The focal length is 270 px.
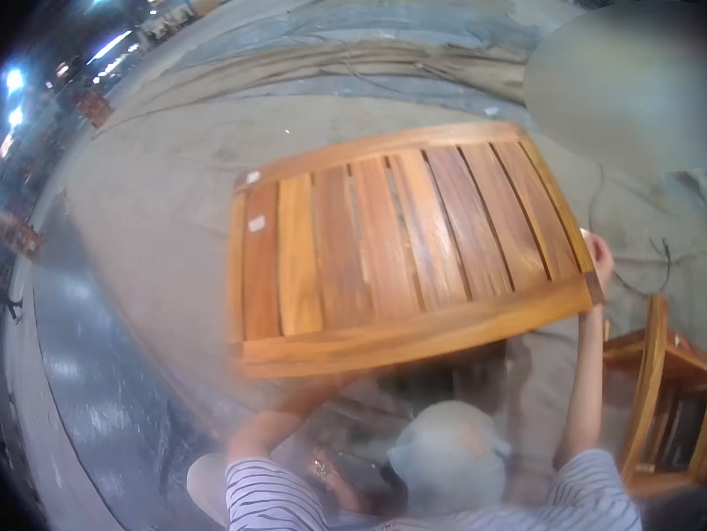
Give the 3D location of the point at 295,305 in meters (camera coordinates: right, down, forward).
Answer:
(-0.065, 0.044, 0.296)

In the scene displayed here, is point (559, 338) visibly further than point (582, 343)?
Yes

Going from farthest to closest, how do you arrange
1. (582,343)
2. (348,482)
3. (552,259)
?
(348,482) → (582,343) → (552,259)

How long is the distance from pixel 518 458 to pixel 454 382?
0.294 m

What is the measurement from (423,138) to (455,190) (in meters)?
0.098

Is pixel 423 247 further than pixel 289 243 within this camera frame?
No

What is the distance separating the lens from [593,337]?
0.270m

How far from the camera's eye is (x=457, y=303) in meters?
0.262

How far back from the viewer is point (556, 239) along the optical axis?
0.261m

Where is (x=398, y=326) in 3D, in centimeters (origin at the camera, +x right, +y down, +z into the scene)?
(4.5, 6.1, 26.7)

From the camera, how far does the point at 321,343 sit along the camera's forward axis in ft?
0.903

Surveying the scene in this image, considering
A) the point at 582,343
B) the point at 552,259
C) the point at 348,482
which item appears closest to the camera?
the point at 552,259

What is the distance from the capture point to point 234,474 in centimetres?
22.8

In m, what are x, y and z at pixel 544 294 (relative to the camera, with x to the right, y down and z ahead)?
(0.210, 0.032, 0.245)

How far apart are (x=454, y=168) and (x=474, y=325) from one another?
0.656ft

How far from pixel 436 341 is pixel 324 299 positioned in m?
0.125

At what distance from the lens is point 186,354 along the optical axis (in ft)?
2.460

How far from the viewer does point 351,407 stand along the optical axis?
2.092ft

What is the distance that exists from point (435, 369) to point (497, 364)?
6.66 inches

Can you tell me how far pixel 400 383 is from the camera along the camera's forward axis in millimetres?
627

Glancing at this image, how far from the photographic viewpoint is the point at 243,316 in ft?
0.993

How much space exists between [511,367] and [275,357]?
0.609 m

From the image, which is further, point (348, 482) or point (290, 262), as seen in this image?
point (348, 482)
